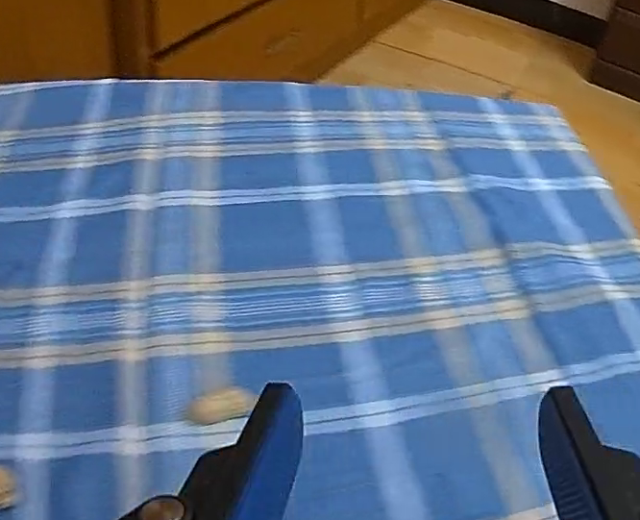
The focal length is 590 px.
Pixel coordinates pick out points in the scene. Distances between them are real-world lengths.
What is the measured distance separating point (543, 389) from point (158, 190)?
0.798 ft

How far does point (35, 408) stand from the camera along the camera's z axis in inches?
9.38

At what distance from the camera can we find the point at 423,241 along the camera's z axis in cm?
33.2

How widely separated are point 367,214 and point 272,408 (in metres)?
0.244

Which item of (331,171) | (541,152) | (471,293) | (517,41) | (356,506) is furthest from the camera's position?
(517,41)

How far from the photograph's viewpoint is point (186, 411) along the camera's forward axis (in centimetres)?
24.5

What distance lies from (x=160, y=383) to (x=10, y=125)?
0.255 metres

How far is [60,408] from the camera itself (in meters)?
0.240

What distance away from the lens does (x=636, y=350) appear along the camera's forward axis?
0.280 meters

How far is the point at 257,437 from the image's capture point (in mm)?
99

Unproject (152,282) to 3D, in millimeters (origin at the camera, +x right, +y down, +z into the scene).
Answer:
(-87, 11, 295)

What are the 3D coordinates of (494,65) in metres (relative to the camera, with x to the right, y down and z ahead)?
(0.544, -0.625, 1.762)

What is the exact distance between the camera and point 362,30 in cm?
165.1

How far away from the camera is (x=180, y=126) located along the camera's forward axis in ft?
1.297

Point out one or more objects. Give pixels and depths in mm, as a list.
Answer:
- blue plaid table (128, 227): 322 mm

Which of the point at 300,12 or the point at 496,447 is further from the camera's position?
the point at 300,12

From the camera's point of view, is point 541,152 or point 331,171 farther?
point 541,152

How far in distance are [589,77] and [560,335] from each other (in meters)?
1.768
